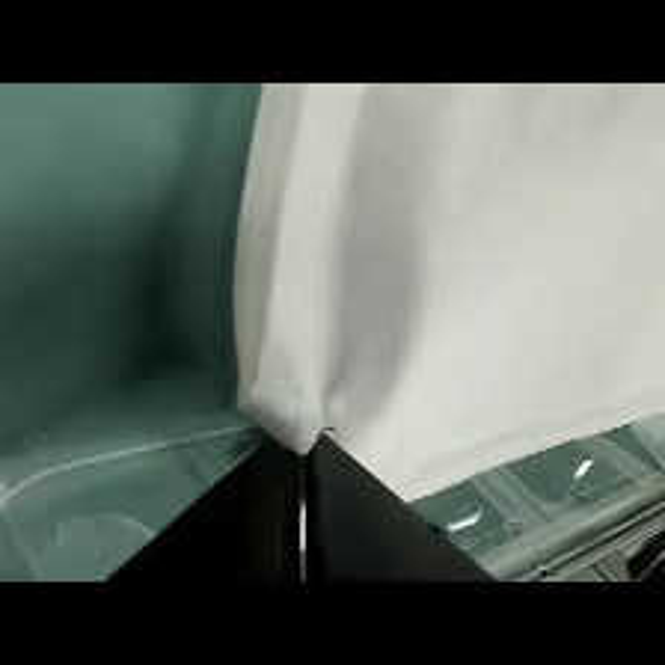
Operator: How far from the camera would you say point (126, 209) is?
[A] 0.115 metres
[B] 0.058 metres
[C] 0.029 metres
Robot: [A]
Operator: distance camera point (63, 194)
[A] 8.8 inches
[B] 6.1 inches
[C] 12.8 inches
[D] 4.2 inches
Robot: [D]
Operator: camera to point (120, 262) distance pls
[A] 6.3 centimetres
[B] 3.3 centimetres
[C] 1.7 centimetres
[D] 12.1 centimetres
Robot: [D]
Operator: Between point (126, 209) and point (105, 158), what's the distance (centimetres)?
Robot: 1.0 centimetres
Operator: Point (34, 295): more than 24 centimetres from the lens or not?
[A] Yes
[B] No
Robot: [B]
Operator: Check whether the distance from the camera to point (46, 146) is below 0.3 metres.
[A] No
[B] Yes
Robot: [B]
